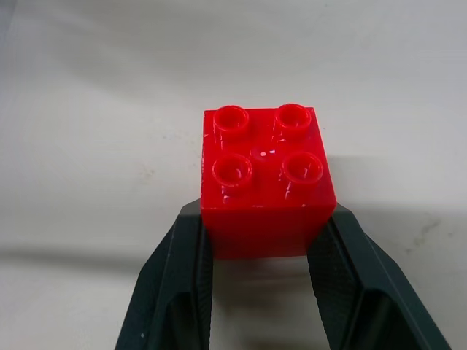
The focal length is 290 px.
> i wonder if the red cube at (x=268, y=198) is wider than 2 inches
Reply YES or NO.
NO
